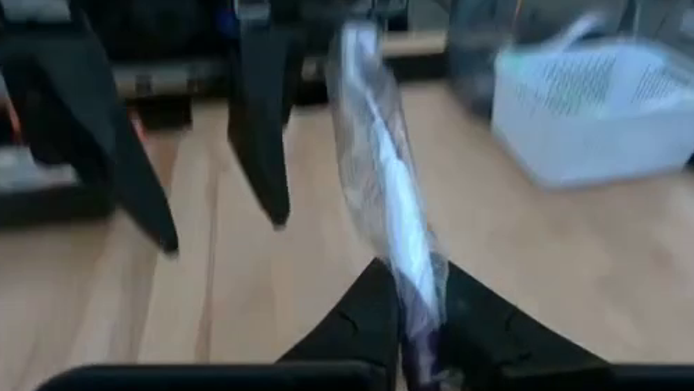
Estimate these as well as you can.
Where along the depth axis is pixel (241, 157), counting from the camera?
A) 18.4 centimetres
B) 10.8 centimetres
A) 18.4 centimetres
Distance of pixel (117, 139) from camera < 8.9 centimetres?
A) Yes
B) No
B) No
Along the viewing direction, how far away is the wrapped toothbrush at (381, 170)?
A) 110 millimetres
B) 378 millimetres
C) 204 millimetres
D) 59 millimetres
A) 110 millimetres
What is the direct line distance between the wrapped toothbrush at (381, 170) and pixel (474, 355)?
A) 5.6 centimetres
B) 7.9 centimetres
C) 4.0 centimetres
A) 5.6 centimetres
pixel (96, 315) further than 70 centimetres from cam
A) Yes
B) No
B) No
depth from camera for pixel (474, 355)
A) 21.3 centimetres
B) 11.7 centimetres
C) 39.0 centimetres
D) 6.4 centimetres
D) 6.4 centimetres
